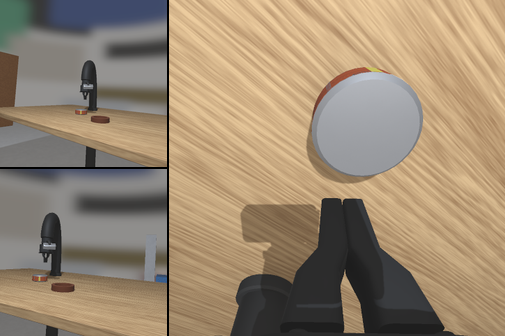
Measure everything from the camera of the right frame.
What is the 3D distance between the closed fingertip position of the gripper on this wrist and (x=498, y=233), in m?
0.273

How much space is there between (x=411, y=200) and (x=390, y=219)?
0.117 ft

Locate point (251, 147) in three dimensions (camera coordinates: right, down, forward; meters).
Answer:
(-0.084, -0.020, 0.200)

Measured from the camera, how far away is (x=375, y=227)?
0.269 metres

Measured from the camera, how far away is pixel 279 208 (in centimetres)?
24.3

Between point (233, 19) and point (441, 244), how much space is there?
12.98 inches

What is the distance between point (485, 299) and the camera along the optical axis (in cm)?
37.4

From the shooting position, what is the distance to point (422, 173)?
0.231 metres

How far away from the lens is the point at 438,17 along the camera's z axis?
160mm

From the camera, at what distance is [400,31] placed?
162 millimetres

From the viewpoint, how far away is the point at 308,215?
0.252 m

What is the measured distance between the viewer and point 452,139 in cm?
21.3

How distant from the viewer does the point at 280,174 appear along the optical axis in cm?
21.8

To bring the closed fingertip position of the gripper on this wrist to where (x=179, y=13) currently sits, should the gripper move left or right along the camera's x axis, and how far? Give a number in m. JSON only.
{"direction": "left", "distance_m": 0.115}

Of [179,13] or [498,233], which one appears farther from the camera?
[498,233]

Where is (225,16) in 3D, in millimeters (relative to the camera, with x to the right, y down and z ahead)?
(-80, -109, 145)

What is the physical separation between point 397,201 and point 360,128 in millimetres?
121

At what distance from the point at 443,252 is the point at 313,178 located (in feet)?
0.695

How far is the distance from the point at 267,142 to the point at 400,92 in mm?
123

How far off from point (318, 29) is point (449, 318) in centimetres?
49.6

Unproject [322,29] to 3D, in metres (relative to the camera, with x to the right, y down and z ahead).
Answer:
(-0.012, -0.102, 0.156)
